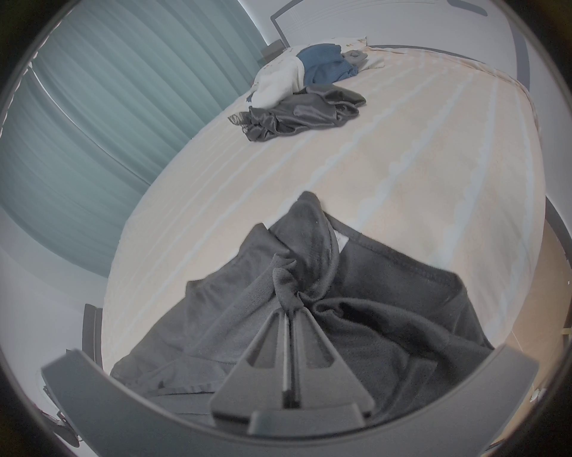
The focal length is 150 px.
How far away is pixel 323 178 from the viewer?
0.571 ft

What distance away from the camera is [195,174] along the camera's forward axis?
405mm

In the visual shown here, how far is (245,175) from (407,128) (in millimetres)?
257

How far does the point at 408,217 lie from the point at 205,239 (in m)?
0.259

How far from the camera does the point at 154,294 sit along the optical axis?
237mm

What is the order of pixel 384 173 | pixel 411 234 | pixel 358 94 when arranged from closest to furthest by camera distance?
pixel 411 234 < pixel 384 173 < pixel 358 94

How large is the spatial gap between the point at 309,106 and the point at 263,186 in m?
0.157

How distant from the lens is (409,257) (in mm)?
97

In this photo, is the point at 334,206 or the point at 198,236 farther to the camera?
the point at 198,236

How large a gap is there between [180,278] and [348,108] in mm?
385

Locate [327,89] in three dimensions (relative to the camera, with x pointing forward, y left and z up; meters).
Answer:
(0.195, -0.069, 0.229)

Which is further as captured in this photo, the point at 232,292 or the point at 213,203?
the point at 213,203

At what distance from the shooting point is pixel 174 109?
0.920 metres

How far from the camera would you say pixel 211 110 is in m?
1.088

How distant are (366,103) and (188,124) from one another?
1492mm

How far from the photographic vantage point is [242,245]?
17.4cm

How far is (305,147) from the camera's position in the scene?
21.7cm

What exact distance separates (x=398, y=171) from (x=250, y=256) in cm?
17.7

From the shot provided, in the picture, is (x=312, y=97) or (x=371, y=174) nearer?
(x=371, y=174)

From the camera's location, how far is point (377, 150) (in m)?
0.156

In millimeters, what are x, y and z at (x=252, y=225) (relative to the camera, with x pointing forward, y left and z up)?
(191, 41, 4)

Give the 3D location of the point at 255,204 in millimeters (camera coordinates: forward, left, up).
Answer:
(208, 41, 34)

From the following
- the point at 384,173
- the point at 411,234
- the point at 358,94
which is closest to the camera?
the point at 411,234
